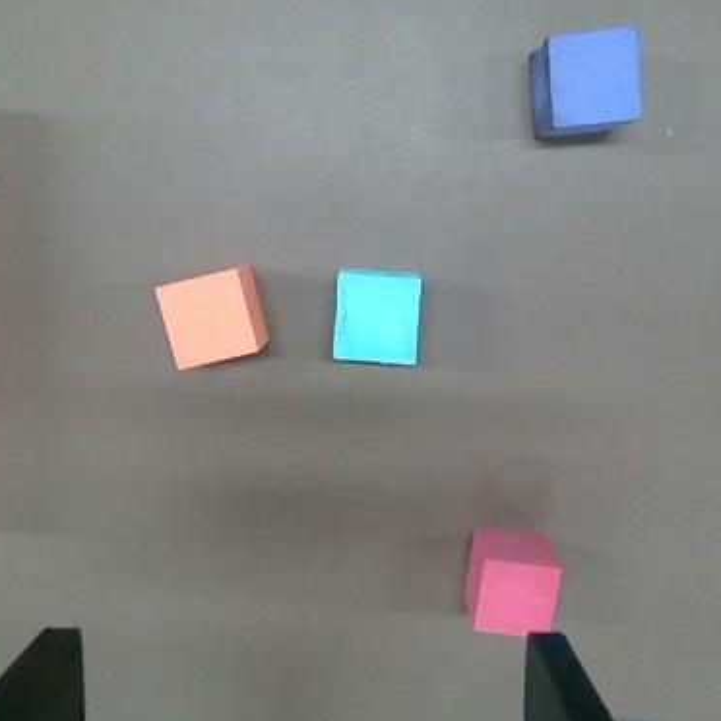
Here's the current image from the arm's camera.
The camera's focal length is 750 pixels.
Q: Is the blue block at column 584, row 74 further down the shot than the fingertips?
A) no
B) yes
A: A)
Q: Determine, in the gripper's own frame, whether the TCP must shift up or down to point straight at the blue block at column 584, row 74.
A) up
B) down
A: A)
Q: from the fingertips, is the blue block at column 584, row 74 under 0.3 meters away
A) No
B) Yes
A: A)
